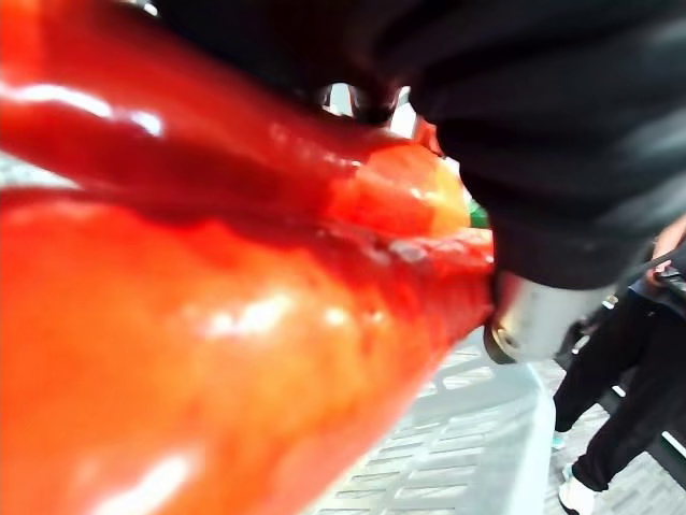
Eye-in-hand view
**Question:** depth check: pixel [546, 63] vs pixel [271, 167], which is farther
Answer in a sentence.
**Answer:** Checking pixel [546, 63] against pixel [271, 167], the farther from the camera turns out to be pixel [271, 167].

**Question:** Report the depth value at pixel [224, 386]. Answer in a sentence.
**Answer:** Pixel [224, 386] lies at roughly 4.9 centimetres from the camera.

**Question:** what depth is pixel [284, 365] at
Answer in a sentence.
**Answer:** The camera's distance to pixel [284, 365] comes out to 5.5 centimetres.

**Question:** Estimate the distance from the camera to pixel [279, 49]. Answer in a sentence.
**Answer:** From the lens, pixel [279, 49] is about 6.2 centimetres away.

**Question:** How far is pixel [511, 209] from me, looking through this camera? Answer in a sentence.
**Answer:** Pixel [511, 209] sits 6.4 centimetres from the camera.

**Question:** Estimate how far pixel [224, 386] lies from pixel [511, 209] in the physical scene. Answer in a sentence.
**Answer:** The Euclidean distance from pixel [511, 209] to pixel [224, 386] measures 6.1 centimetres.

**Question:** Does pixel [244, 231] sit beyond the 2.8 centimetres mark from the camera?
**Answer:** Yes.

